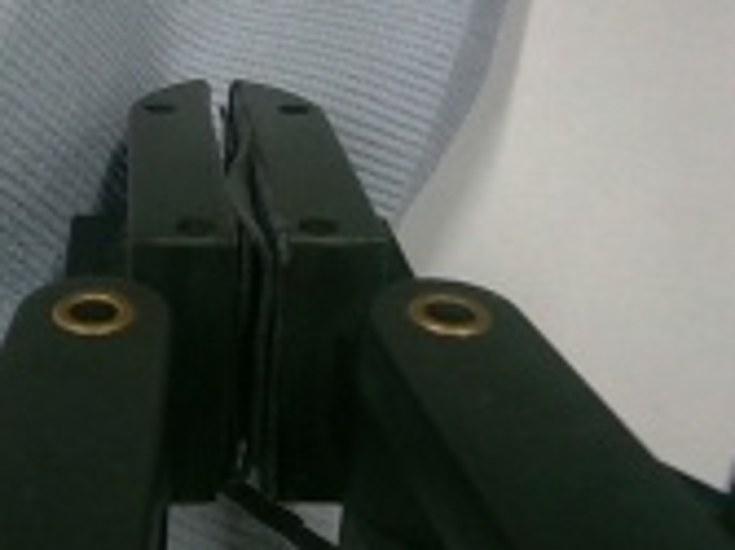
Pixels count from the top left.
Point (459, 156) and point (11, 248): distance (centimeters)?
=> around 6.5 centimeters
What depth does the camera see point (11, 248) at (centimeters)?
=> around 8.5 centimeters
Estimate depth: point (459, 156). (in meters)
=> around 0.130 meters
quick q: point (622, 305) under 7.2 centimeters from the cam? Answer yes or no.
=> no
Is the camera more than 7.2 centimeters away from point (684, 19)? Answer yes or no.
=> yes
